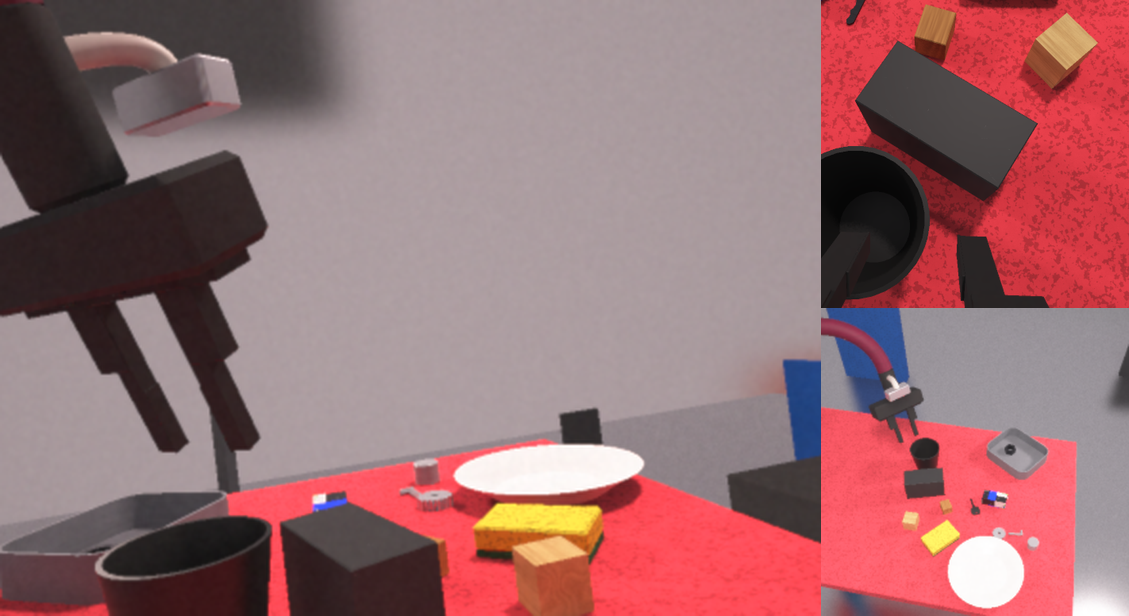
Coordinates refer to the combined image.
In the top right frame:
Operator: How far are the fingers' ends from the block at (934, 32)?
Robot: around 20.9 cm
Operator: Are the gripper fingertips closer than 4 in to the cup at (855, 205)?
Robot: nope
